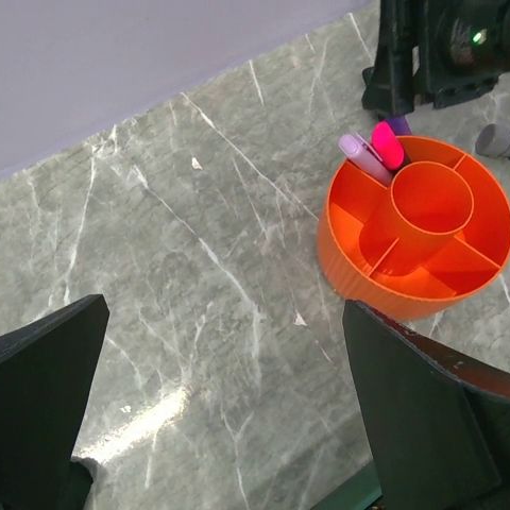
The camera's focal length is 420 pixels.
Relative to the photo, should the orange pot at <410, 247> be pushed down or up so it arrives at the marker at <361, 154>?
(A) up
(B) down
(A) up
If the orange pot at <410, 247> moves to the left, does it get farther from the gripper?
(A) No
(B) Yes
(A) No
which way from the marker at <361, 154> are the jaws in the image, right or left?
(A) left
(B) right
(A) left
